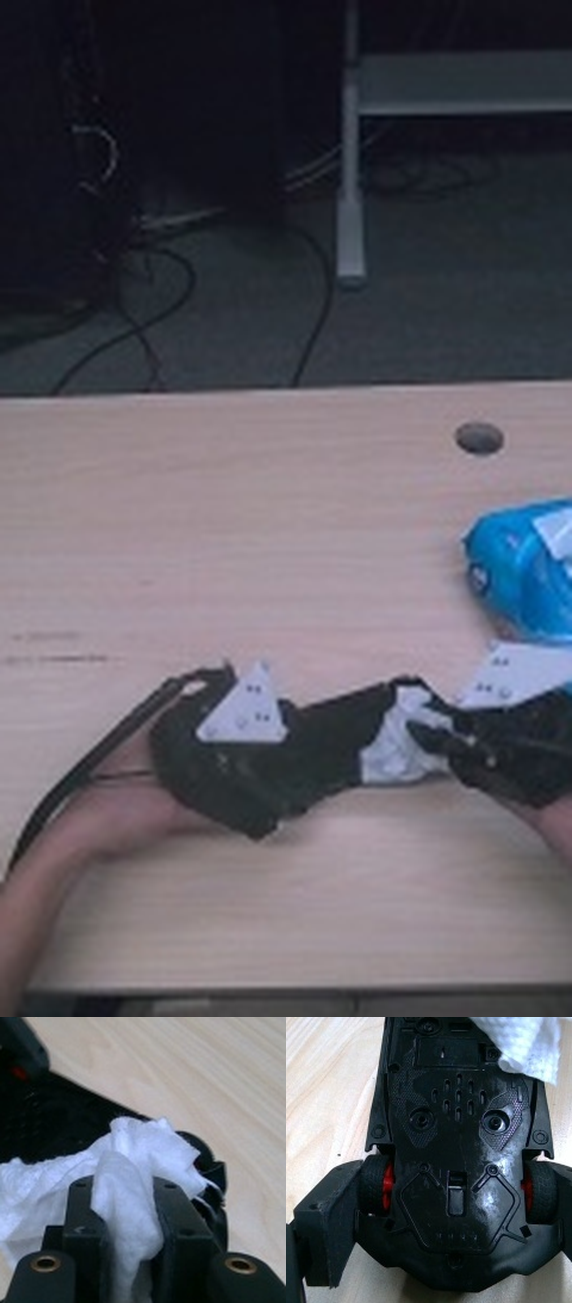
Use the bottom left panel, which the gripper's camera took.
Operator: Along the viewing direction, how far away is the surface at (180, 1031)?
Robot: ~25.8 cm
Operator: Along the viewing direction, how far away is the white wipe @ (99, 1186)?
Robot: ~8.3 cm
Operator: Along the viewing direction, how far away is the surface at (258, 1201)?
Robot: ~18.4 cm
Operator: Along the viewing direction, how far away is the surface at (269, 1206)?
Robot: ~18.3 cm
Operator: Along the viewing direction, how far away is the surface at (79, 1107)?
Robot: ~17.3 cm
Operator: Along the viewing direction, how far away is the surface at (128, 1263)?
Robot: ~7.8 cm
